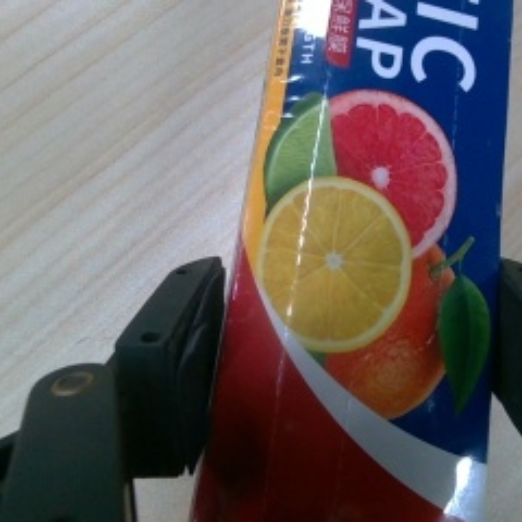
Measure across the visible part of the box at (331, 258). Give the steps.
Actual size ≈ 4.6 cm
Endpoints: (239, 253), (497, 269)
Size in the image = √((497 − 239)² + (269 − 253)²) = 258 px
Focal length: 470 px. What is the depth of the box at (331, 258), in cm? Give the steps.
Depth = focal length × actual size / size in the image = 470 × 4.6 / 258 = 8.4 cm
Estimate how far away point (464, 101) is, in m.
0.088
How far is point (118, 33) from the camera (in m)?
0.148
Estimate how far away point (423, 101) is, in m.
0.088
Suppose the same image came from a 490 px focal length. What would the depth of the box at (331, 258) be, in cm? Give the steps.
Depth = focal length × actual size / size in the image = 490 × 4.6 / 258 = 8.7 cm
